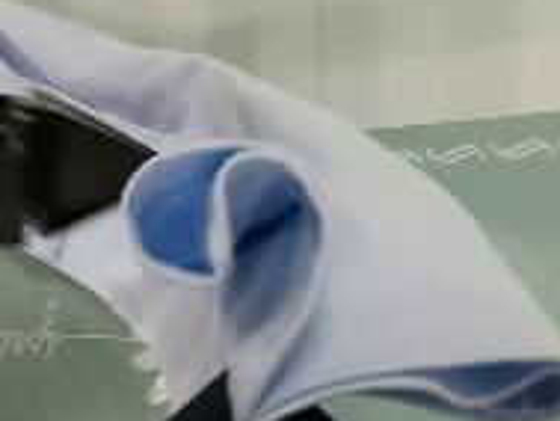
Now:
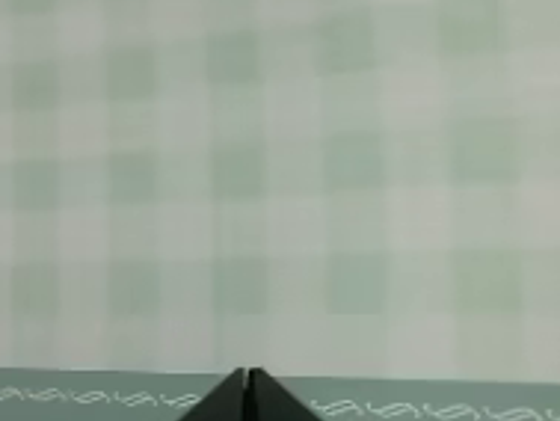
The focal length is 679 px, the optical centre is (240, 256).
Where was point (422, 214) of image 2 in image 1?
out of view
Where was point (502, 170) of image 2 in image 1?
out of view
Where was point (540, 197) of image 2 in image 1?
out of view
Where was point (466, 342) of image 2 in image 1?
out of view
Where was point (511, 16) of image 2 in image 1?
out of view
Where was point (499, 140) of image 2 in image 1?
out of view
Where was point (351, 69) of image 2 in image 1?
out of view
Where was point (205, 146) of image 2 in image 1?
out of view
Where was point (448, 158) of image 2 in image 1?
out of view
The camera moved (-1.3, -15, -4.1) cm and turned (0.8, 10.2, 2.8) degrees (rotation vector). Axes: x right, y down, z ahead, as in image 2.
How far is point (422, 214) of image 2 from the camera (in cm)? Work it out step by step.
Same point in image 1: out of view, so can't triangulate
Estimated depth ≈ 43.0 cm
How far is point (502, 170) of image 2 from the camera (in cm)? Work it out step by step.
Same point in image 1: out of view, so can't triangulate
Estimated depth ≈ 41.8 cm
